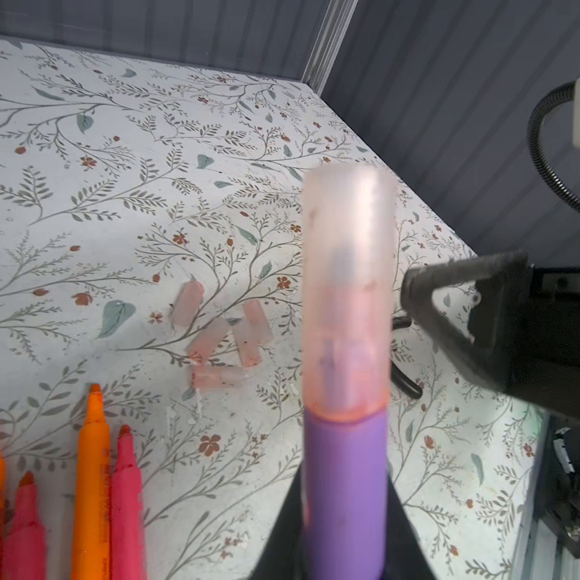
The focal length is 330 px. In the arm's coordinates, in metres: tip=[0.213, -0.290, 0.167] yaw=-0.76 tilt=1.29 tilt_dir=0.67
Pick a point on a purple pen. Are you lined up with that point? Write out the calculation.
Purple pen: at (356, 482)
Where the gripper would land if it went straight down: (223, 555)
Error right in the picture ≈ -0.020 m (measured in the arm's xy plane; from this camera angle, the point appears right of the landing spot)
Error up in the picture ≈ -0.016 m (measured in the arm's xy plane; from this camera angle, the point appears above the landing spot)
Picture right, in the arm's axes = (cos(yaw), sin(yaw)) = (cos(-0.76), sin(-0.76)) = (0.725, -0.689)
Picture up, in the arm's axes = (-sin(yaw), cos(yaw)) = (0.689, 0.725)
Move = error right × picture right + error up × picture up = -0.020 × (0.725, -0.689) + (-0.016) × (0.689, 0.725) = (-0.026, 0.002) m
Goal = tip + move = (0.213, -0.290) + (-0.026, 0.002) = (0.187, -0.288) m
Length of the move = √((-0.026)² + 0.002²) = 0.026 m
Lined up (within 0.02 m)? 0.026 ≥ 0.02, so no
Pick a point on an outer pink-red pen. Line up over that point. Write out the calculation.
Outer pink-red pen: at (127, 536)
Where the gripper would land if it went straight down: (223, 555)
Error right in the picture ≈ -0.052 m
Error up in the picture ≈ 0.003 m
Picture right, in the arm's axes = (cos(yaw), sin(yaw)) = (cos(-0.76), sin(-0.76)) = (0.725, -0.689)
Picture up, in the arm's axes = (-sin(yaw), cos(yaw)) = (0.689, 0.725)
Move = error right × picture right + error up × picture up = -0.052 × (0.725, -0.689) + 0.003 × (0.689, 0.725) = (-0.036, 0.038) m
Goal = tip + move = (0.213, -0.290) + (-0.036, 0.038) = (0.177, -0.252) m
Length of the move = √((-0.036)² + 0.038²) = 0.052 m
Lined up before moving (within 0.02 m)? 0.052 ≥ 0.02, so no
